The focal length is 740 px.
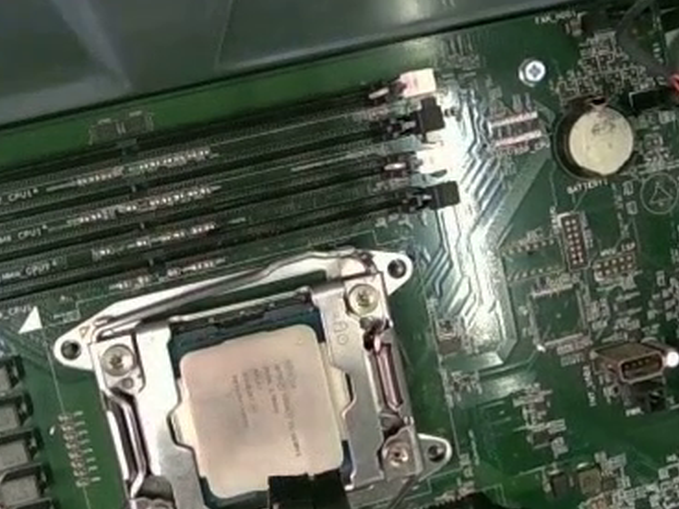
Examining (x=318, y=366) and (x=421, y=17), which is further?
(x=318, y=366)

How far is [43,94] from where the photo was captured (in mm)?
160

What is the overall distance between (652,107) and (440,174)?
2.65 inches

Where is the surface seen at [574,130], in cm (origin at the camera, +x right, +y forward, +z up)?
(6.7, 21.5, 3.6)

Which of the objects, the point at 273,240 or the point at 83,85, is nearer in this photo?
the point at 83,85

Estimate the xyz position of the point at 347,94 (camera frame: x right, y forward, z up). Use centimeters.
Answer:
(0.2, 20.3, 4.4)

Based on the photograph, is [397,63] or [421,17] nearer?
[421,17]

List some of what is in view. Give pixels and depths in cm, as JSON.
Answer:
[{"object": "cpu cover", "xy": [133, 415], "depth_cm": 19.8}]

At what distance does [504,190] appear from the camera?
0.219 meters

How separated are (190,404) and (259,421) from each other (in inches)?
0.76

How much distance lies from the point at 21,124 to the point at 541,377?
0.546 ft

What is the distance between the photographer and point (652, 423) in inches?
9.32

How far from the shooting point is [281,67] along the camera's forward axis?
0.198 m

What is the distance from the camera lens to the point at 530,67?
0.215 metres

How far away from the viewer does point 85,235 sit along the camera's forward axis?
194mm

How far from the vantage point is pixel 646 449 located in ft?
0.778

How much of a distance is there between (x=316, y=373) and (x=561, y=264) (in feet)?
0.265

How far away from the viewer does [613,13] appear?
0.220 meters
